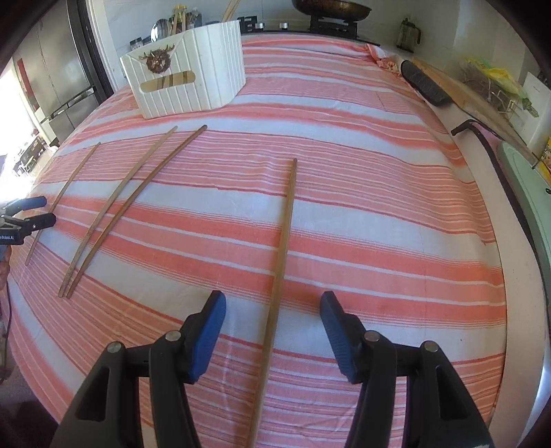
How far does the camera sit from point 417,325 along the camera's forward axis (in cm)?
10.7

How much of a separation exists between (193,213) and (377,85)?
39.6 centimetres

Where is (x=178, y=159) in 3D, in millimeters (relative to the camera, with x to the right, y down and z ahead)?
(-97, -82, 193)

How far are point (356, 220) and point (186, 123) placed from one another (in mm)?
232

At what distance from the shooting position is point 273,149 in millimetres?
191

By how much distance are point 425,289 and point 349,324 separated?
3.22 inches

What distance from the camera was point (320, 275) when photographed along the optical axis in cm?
13.1

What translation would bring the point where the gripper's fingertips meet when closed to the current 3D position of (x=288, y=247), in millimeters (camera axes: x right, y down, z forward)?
(10, -30, 12)

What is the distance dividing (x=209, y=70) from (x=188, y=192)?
0.17 meters

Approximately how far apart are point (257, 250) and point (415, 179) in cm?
16.6

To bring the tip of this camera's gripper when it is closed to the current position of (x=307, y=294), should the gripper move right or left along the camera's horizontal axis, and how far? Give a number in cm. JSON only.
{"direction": "right", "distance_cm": 2.1}

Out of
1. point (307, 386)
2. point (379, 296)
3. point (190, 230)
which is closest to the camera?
point (307, 386)

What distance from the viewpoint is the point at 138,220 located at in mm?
158

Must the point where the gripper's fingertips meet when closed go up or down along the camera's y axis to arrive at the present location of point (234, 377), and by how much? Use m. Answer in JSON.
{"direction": "down", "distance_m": 0.043}

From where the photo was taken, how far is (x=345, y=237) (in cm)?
14.3

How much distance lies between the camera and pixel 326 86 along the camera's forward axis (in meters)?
0.27

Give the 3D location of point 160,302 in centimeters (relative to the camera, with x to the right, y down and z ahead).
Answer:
(-7.5, 4.4, 12.4)

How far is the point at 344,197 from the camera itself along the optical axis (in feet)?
0.52

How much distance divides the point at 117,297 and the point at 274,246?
0.413ft

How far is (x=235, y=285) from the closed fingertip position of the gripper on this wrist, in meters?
0.03

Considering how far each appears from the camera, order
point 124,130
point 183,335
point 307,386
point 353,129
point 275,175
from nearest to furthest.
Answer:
point 183,335 < point 307,386 < point 275,175 < point 353,129 < point 124,130

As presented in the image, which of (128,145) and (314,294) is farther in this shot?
(128,145)

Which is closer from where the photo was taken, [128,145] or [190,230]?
[190,230]

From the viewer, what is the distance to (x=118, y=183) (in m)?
0.18

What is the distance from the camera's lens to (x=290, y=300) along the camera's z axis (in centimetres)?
12.4

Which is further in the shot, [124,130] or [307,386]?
[124,130]

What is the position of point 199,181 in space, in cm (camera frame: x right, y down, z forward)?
(-6.4, -5.0, 17.5)
